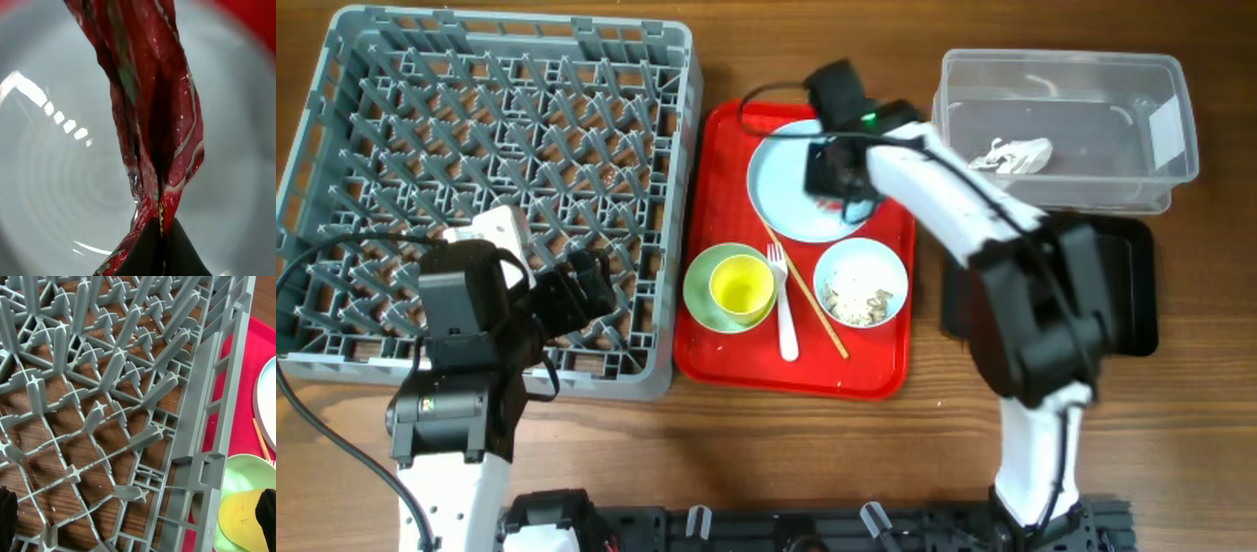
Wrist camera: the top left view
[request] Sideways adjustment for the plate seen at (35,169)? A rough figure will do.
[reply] My estimate is 7 centimeters left.
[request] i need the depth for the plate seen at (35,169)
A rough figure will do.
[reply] I'd estimate 13 centimeters.
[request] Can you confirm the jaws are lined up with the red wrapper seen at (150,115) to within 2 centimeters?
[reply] Nope
